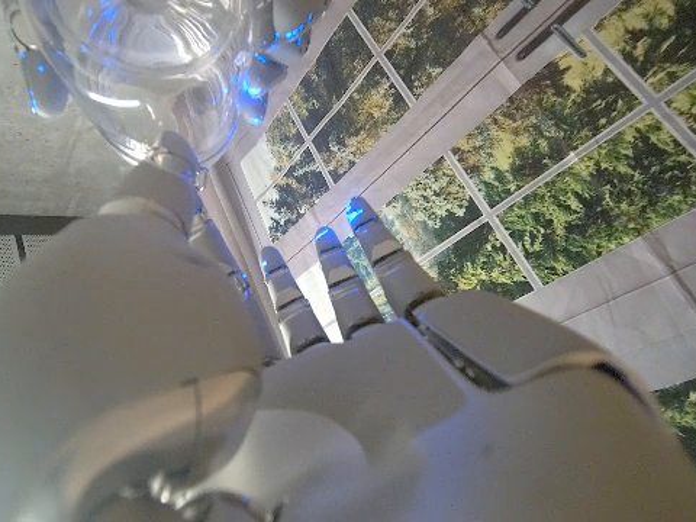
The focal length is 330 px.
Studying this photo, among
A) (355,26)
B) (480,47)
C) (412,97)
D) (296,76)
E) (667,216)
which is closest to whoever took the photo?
(667,216)

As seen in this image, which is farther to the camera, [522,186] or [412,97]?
[412,97]

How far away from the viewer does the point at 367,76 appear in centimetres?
61.7

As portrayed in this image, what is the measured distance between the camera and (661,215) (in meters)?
0.43

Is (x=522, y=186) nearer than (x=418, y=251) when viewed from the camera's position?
Yes

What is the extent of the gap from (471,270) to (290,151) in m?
0.44

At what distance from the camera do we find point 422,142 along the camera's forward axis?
565 millimetres

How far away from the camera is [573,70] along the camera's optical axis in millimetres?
467

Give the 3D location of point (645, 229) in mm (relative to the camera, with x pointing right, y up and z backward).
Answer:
(343, 33, -434)

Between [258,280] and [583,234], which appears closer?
[583,234]

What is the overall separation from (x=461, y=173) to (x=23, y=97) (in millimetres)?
1109

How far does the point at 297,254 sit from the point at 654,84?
56.2 centimetres

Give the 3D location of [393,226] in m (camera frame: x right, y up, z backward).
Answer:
(0.075, 0.054, -0.588)

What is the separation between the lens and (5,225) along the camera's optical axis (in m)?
1.01

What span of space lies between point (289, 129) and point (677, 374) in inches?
27.56

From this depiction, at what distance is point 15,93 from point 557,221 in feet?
4.06

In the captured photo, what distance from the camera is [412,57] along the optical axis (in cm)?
57.2

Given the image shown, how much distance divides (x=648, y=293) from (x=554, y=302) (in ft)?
0.29

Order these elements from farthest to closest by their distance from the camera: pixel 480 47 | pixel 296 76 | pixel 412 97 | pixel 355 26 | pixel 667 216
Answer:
pixel 296 76 > pixel 355 26 > pixel 412 97 > pixel 480 47 > pixel 667 216

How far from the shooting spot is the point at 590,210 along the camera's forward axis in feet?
1.51

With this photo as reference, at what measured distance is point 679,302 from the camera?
42.2 cm

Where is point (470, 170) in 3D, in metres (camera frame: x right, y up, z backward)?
(0.182, 0.126, -0.529)

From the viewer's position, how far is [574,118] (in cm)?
46.7
